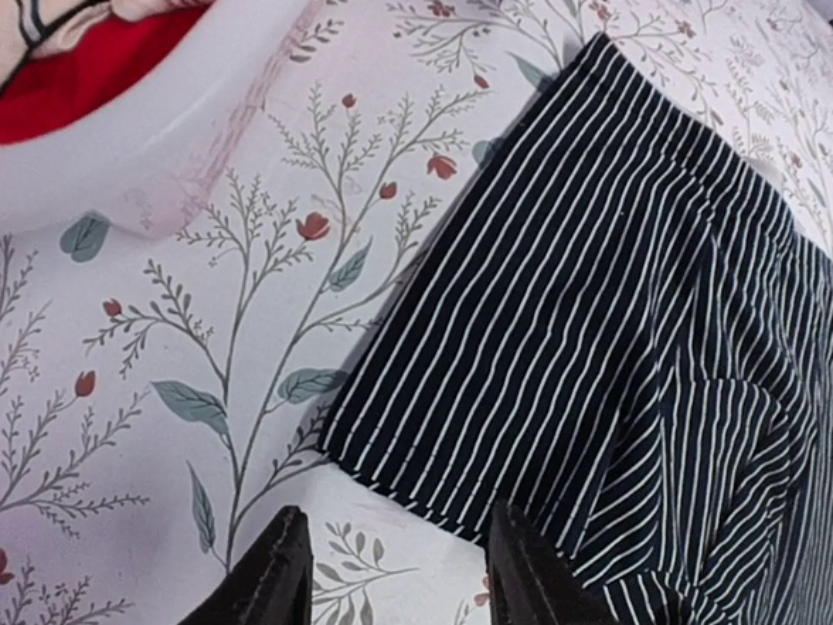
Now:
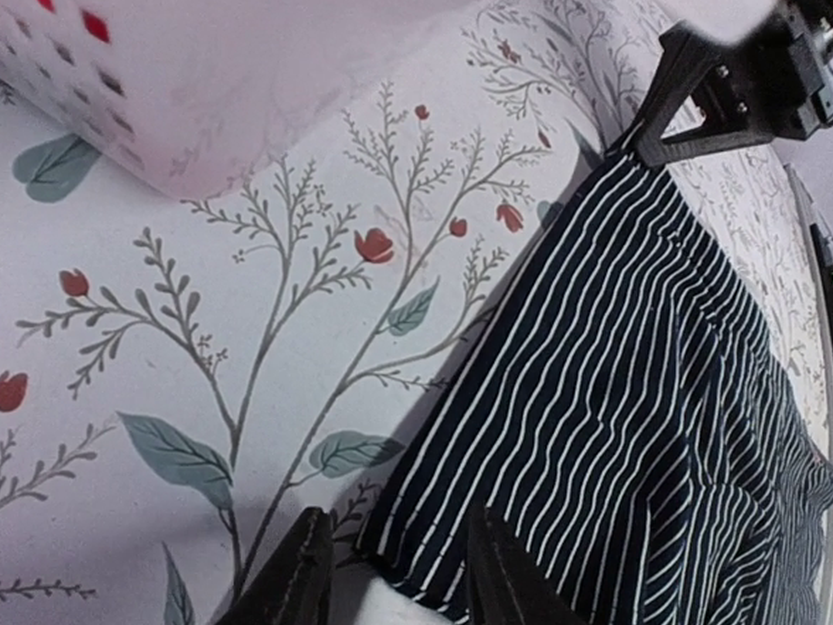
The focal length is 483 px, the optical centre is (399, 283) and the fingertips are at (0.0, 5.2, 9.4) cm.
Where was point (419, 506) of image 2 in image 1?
[363, 414]
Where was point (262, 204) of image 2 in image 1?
[224, 220]
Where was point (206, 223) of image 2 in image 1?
[187, 245]
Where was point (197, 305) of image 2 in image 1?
[190, 302]
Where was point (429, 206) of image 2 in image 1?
[359, 180]
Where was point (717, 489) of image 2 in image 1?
[713, 384]
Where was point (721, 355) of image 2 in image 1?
[720, 244]
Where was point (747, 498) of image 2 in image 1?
[755, 391]
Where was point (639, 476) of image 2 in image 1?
[607, 378]
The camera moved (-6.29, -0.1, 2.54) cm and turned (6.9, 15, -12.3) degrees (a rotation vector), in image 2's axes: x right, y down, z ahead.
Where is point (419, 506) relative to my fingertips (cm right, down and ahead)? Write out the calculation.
Match in image 1: (363, 414)
Lens distortion: large, but it has little effect on this depth
Corrected for the turn = (363, 414) rotated by (-6.9, -15, 12.3) degrees = (189, 463)
Disparity in x = 189 − 419 = -230 px
Pixels from centre = 189 − 399 = -210 px
Depth = (focal length × move right − pixels from centre × move ahead) / disparity = (483 × (-6.29) − (-210) × 2.54) / (-230) = (-3038.07 − (-533.4)) / (-230) = -2504.67 / (-230) = 10.9 cm
Right of the camera ≈ 0.5 cm
Down from the camera ≈ 5.4 cm
From the fingertips = (right, down, depth) − fingertips = (0.5, 5.4, 10.9) − (0.0, 5.2, 9.4) = (0.5, 0.2, 1.5) cm
If I closed now, would that point be between the fingertips? maybe
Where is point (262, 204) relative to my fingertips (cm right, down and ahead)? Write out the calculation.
Match in image 1: (224, 220)
Lens distortion: small
Corrected for the turn = (224, 220) rotated by (-6.9, -15, 12.3) degrees = (81, 219)
Disparity in x = 81 − 262 = -181 px
Pixels from centre = 81 − 399 = -318 px
Depth = (focal length × move right − pixels from centre × move ahead) / disparity = (483 × (-6.29) − (-318) × 2.54) / (-181) = (-3038.07 − (-807.72)) / (-181) = -2230.35 / (-181) = 12.3 cm
Right of the camera = (x − centre x) × depth / focal length = (262 − 399) × 12.3 / 483 = -3.5 cm
Down from the camera = (y − centre y) × depth / focal length = (204 − 283) × 12.3 / 483 = -2.0 cm
From the fingertips = (right, down, depth) − fingertips = (-3.5, -2.0, 12.3) − (0.0, 5.2, 9.4) = (-3.5, -7.2, 2.9) cm
If I closed now, would that point be between the fingertips? no
